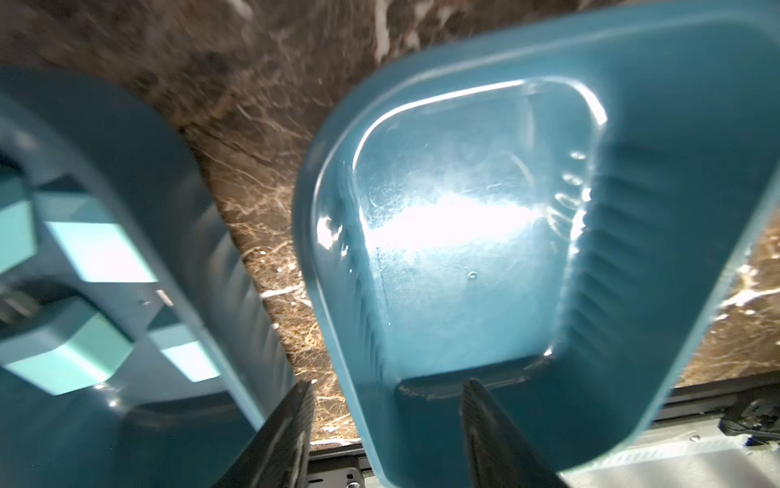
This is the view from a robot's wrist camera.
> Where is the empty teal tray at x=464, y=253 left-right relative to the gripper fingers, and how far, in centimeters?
5.0 centimeters to the right, roughly.
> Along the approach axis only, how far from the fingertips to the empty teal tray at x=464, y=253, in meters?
0.087 meters ahead.
